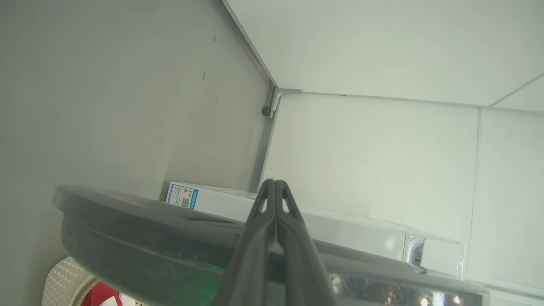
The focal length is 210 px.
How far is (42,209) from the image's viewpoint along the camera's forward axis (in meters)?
0.326

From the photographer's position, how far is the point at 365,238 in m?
0.382

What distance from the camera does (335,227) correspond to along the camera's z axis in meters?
0.416
